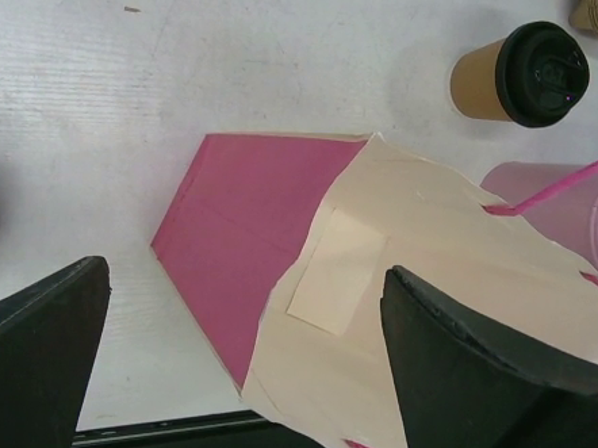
Roughly how far is the pink cup at pixel (578, 218) from the black lid at pixel (541, 66) in the actual scene? I need it in cm.
Answer: Roughly 13.0 cm.
I'm about to grab the black lid at pixel (541, 66). How wide is it? I need it in cm.
Answer: Roughly 8.2 cm.
